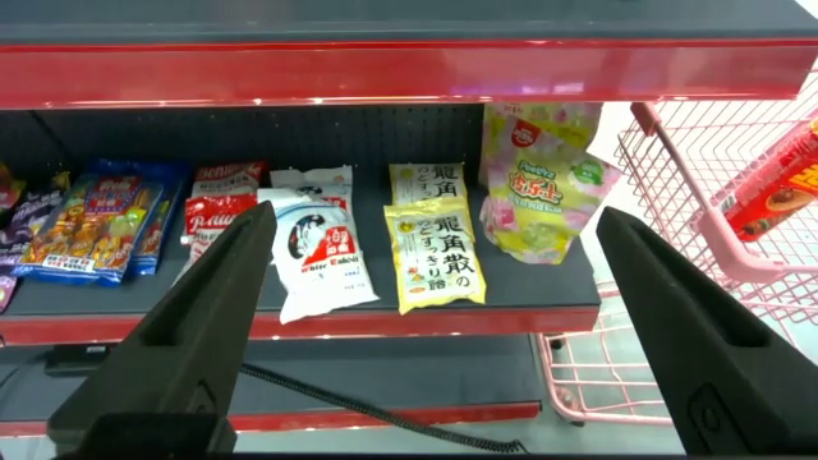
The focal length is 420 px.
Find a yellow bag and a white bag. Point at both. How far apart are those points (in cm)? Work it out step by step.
Yellow bag: at (435, 237), depth ~ 64.0 cm
White bag: at (317, 243), depth ~ 59.5 cm
Difference in the image plane ~ 17.0 cm
Depth difference = 64.0 - 59.5 = 4.5 cm
Total distance = sqrt(difference in the image plane**2 + depth difference**2) = sqrt(17.0**2 + 4.5**2) = 17.6 cm
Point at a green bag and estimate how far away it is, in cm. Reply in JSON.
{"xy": [543, 179], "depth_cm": 55.1}
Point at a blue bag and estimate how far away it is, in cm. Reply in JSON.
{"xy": [95, 219], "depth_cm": 64.3}
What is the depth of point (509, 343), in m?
0.957
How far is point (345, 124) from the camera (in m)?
0.684
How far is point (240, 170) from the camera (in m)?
0.714
